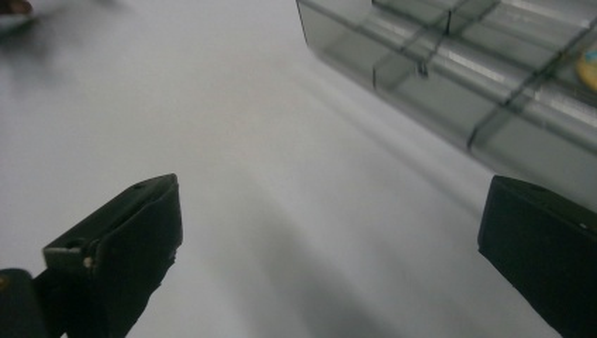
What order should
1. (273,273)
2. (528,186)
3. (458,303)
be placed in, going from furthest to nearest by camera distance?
(273,273) > (458,303) > (528,186)

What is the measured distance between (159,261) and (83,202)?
0.487 feet

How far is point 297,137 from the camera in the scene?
0.588 ft

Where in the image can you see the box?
(456,78)

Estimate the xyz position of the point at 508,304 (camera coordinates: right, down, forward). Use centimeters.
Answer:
(8.0, 5.2, 11.6)

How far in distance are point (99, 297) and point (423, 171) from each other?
0.140 m

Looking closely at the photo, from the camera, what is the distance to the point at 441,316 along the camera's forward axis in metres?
0.119

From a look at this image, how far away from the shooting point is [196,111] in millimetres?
209

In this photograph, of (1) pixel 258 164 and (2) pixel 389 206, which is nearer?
(2) pixel 389 206

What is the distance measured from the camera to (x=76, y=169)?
20.4cm

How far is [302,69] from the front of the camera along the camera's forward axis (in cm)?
20.9

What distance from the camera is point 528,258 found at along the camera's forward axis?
7.2 centimetres

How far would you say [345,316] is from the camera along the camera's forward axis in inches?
4.94

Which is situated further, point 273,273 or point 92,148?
point 92,148

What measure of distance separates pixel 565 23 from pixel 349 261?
0.190m

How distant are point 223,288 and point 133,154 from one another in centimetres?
11.4

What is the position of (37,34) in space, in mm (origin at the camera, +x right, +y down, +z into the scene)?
(-276, -142, 322)

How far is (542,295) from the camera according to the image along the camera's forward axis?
0.069 metres
